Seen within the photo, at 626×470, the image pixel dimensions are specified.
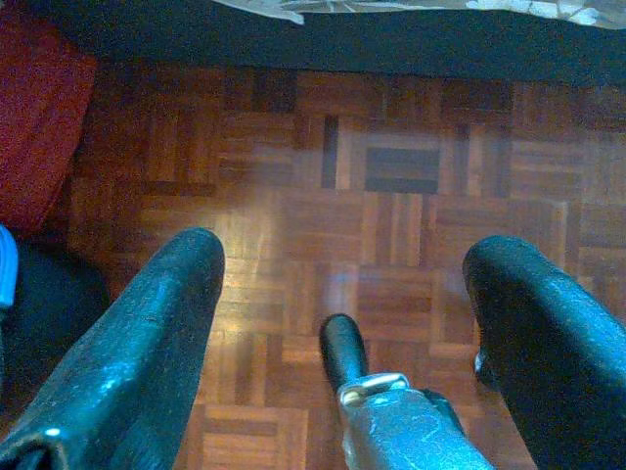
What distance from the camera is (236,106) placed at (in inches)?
27.11

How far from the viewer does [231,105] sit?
27.11 inches

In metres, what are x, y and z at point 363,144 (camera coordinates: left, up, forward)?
(-0.087, 0.160, 0.686)

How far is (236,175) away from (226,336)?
10.90 inches

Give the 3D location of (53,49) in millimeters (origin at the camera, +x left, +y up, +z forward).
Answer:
(374, 269, 561)

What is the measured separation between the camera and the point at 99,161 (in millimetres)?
687

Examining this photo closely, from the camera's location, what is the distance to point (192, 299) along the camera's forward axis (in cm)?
7.5

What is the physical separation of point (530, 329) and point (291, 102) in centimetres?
66.9

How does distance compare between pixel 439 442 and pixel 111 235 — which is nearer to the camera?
pixel 439 442

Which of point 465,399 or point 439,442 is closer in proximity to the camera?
point 439,442

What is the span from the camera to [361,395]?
0.401 m

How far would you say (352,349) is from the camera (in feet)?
1.993

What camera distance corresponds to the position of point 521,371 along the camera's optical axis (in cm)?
7.6

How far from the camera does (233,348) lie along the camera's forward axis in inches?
26.43

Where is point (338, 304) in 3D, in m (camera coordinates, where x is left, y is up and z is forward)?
(-0.043, -0.116, 0.673)

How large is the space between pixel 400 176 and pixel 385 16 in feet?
0.889

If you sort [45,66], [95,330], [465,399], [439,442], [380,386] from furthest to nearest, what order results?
[465,399] → [45,66] → [380,386] → [439,442] → [95,330]

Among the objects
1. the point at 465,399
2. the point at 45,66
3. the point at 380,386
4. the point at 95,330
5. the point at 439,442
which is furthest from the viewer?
the point at 465,399

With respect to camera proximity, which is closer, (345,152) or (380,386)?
(380,386)

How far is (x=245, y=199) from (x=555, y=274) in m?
0.631

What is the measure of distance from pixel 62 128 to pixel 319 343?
0.543 meters

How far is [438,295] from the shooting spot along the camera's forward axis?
2.220 ft

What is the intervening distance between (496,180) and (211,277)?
70.4 cm
